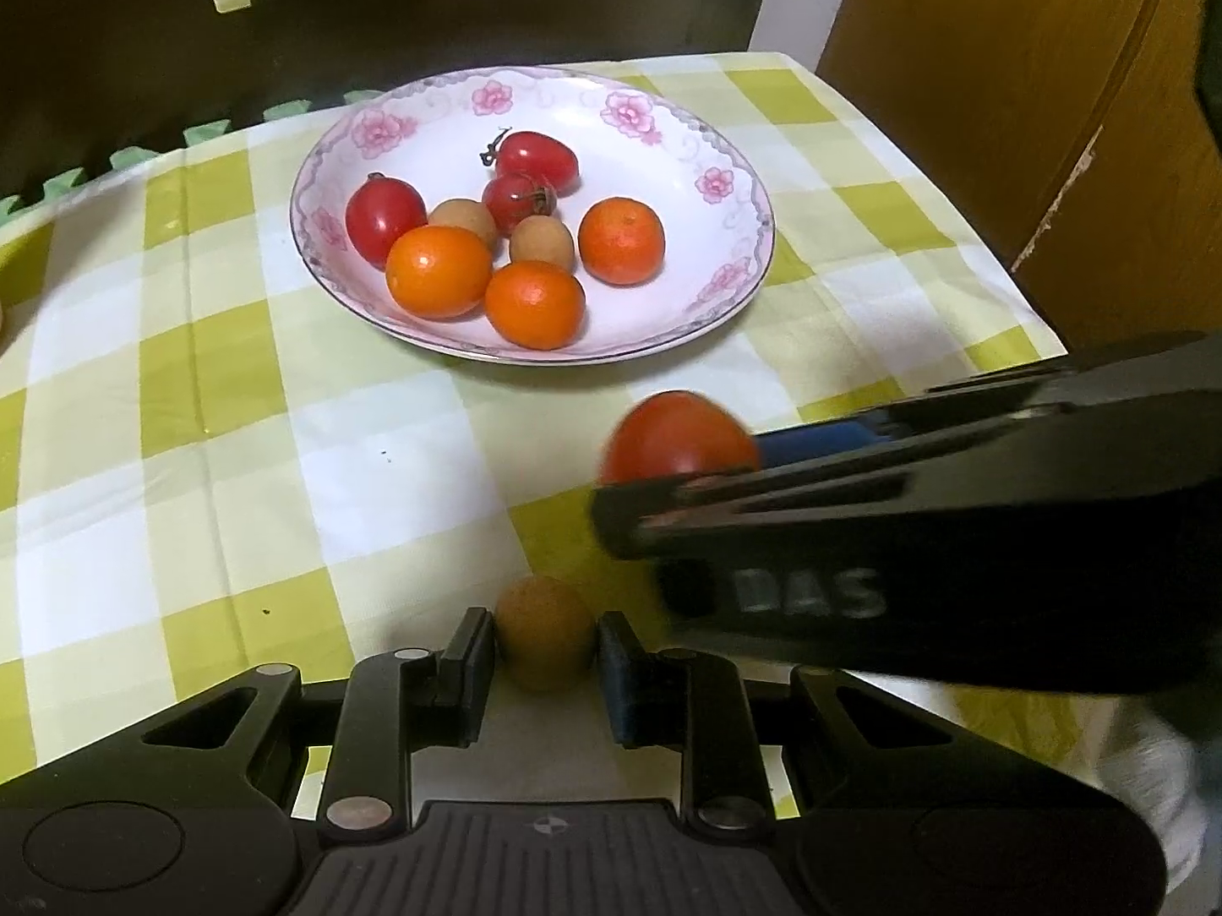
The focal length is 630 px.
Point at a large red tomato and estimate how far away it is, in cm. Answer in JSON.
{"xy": [675, 430], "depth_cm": 15.6}
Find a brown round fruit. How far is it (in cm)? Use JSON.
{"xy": [543, 624], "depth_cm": 14.6}
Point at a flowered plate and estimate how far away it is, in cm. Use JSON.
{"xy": [426, 133], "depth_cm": 25.4}
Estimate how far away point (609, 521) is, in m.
0.158
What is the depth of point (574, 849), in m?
0.056
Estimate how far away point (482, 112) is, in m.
0.262
